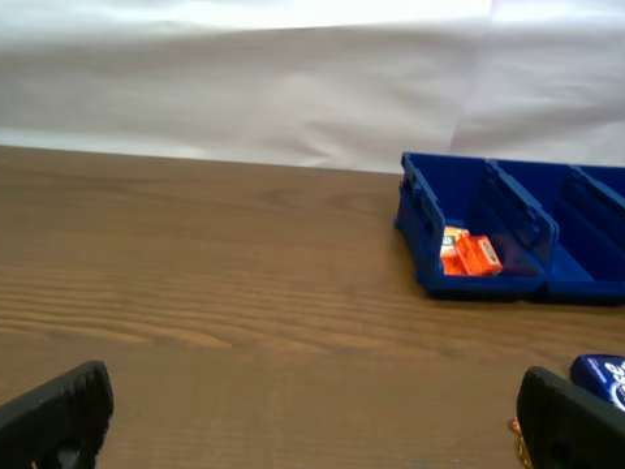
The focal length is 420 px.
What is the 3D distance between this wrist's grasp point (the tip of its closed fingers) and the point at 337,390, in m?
0.215

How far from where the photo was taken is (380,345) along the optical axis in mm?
337

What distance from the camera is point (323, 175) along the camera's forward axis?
60.7cm

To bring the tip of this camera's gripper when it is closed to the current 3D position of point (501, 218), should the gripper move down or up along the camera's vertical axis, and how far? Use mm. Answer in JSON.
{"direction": "up", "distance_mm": 52}

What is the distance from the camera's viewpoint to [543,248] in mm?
366

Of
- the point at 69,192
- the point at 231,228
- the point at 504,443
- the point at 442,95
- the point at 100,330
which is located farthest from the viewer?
the point at 442,95

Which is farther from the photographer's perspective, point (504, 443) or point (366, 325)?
point (366, 325)

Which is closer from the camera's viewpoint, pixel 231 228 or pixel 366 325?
pixel 366 325

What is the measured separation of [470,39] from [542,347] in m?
0.375

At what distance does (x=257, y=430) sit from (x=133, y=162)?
0.454 meters

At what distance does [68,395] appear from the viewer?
0.275 ft

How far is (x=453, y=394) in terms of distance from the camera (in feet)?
0.997

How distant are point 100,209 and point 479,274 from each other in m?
0.411

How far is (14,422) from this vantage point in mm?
71

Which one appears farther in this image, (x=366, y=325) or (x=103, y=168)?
(x=103, y=168)

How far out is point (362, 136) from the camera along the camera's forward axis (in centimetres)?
59.6

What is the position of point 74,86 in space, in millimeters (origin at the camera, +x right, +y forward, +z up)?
(-324, 568, 202)

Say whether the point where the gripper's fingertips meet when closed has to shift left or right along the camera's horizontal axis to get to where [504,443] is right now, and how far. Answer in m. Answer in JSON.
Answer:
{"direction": "right", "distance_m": 0.126}

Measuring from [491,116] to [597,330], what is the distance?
318 millimetres

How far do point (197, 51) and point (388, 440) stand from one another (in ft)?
1.638

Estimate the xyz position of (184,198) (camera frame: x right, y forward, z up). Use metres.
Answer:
(-0.157, 0.516, 0.044)

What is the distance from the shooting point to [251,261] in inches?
16.50

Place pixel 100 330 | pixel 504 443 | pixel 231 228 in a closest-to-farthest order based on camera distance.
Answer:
pixel 504 443
pixel 100 330
pixel 231 228

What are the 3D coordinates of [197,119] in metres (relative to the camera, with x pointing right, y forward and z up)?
(-0.161, 0.588, 0.161)

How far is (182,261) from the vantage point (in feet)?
1.344

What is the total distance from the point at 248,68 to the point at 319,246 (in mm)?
268

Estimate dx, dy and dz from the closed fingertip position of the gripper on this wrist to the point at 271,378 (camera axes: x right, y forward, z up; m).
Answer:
(-0.028, 0.205, -0.067)
